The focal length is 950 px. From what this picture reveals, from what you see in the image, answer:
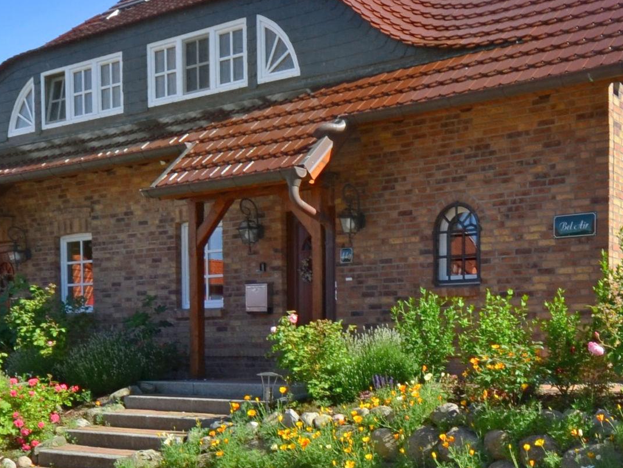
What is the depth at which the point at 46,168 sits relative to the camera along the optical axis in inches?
580

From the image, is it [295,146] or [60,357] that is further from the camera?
[60,357]

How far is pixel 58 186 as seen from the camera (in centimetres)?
1561

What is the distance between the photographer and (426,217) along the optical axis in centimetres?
1058

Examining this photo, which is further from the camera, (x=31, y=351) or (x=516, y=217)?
(x=31, y=351)

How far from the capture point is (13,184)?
15.7 meters

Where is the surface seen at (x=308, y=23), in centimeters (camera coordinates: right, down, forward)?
(-4, -275, 1242)

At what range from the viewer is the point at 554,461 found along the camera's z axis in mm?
7030

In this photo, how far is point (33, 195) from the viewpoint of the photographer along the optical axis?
16.0 meters

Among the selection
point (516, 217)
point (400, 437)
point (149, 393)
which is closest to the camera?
point (400, 437)

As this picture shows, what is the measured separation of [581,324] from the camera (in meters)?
8.57

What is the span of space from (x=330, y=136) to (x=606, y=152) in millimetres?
3076

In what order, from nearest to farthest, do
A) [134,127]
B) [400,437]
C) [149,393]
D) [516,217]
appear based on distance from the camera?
[400,437], [516,217], [149,393], [134,127]

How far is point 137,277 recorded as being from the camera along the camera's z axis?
556 inches

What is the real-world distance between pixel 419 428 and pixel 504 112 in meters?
3.79

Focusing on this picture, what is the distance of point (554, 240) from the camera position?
9553mm

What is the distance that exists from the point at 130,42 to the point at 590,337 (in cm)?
933

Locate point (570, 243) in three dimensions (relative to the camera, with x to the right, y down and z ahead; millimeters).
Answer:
(2625, 95, 9447)

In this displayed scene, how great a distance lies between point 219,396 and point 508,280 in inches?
144

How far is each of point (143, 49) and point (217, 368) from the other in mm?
5078

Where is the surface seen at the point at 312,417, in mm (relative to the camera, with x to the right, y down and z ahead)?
(17, 1692, 8851)

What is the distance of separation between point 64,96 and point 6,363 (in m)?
4.73

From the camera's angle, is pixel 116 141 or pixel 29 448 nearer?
pixel 29 448
